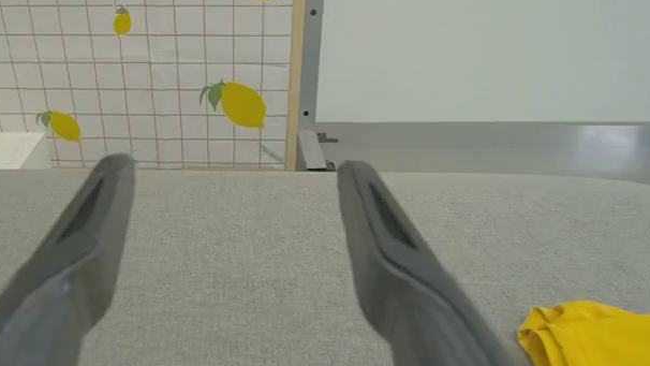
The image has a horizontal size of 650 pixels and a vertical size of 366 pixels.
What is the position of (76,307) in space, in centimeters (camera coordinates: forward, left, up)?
(7.7, 3.7, -1.9)

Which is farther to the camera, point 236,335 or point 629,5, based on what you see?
point 629,5

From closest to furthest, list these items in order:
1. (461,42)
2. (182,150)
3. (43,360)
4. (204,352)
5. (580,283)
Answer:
(43,360)
(204,352)
(580,283)
(182,150)
(461,42)

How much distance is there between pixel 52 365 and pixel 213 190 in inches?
14.46

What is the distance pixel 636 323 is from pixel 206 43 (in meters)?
0.726

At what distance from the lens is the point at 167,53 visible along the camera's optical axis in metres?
0.868

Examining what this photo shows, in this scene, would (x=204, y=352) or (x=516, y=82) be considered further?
(x=516, y=82)

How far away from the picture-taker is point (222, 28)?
2.815 ft

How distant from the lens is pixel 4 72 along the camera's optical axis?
2.771 ft

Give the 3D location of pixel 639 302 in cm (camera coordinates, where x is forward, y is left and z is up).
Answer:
(37.0, -18.7, -7.0)

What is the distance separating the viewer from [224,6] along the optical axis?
83.8cm

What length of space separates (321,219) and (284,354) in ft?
0.435

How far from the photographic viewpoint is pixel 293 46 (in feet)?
2.928

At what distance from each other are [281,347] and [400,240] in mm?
222

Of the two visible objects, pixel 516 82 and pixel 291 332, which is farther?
pixel 516 82

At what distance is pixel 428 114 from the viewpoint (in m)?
1.199

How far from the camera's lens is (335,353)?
29.8 cm

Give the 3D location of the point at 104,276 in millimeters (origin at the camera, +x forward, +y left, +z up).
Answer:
(86, 37, -16)

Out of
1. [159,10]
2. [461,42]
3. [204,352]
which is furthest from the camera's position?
[461,42]

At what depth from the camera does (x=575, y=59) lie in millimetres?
1173

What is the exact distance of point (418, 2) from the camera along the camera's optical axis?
1058 millimetres

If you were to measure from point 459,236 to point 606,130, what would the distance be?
1132 millimetres

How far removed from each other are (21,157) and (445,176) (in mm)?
708
